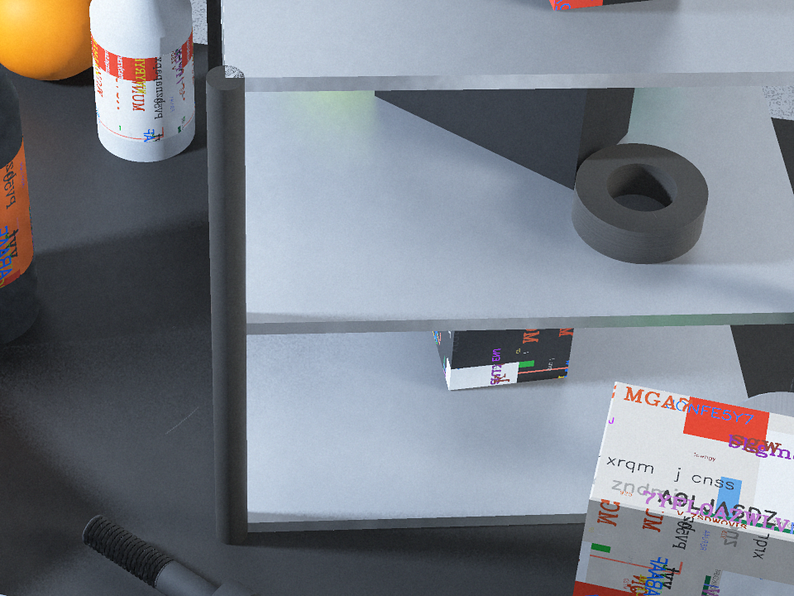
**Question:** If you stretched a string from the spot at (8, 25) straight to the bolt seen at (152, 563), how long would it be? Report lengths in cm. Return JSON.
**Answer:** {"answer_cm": 36.6}

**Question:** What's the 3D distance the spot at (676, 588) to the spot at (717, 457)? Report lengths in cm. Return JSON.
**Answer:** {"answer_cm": 5.1}

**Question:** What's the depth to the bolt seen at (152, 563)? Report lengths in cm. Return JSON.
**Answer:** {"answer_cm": 98.1}

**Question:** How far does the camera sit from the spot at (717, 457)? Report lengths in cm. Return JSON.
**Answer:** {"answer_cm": 78.8}

